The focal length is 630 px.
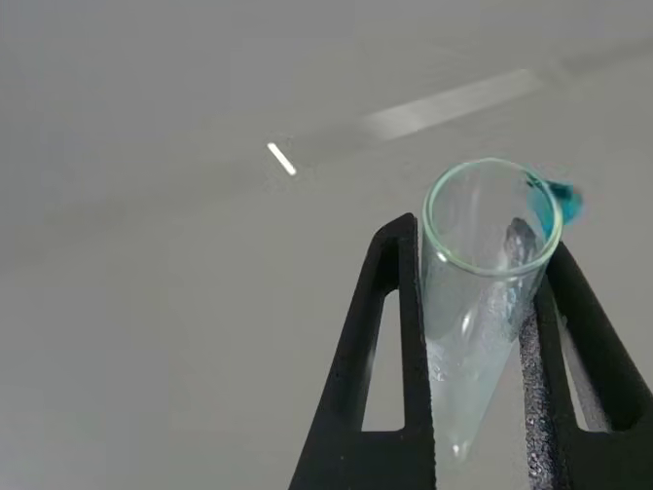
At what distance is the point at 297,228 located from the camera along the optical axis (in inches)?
17.22

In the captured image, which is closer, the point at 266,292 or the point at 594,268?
the point at 594,268

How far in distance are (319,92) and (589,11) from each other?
167 mm

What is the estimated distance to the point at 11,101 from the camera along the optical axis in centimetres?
44.9

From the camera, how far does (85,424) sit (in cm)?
54.1

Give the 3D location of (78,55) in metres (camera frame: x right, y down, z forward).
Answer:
(-0.156, -0.121, 0.426)

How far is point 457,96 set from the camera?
37.9 cm

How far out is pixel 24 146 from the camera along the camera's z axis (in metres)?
0.46

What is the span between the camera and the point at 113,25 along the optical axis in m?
0.41

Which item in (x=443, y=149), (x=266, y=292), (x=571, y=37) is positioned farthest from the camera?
(x=266, y=292)

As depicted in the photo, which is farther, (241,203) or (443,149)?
(241,203)

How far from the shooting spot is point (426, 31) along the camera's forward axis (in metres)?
0.37

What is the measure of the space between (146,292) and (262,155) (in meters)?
0.14

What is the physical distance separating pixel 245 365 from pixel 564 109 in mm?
293

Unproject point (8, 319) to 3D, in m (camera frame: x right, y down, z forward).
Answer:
(-0.243, 0.058, 0.519)

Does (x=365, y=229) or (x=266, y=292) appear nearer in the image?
(x=365, y=229)

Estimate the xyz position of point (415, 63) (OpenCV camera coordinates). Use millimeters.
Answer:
(54, -109, 378)

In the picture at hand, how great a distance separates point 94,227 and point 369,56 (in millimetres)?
231

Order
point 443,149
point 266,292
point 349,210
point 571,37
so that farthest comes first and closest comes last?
point 266,292
point 349,210
point 443,149
point 571,37

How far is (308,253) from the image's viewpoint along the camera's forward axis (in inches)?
17.42

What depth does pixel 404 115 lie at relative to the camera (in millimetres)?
391

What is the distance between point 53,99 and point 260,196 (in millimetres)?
149

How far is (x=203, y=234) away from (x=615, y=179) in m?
0.28
